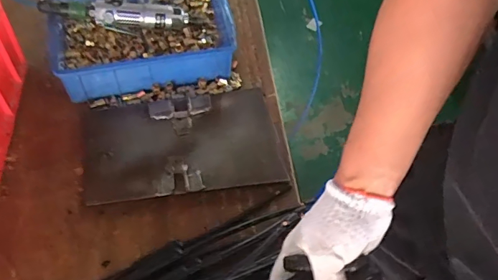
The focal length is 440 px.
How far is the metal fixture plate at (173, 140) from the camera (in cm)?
69.0
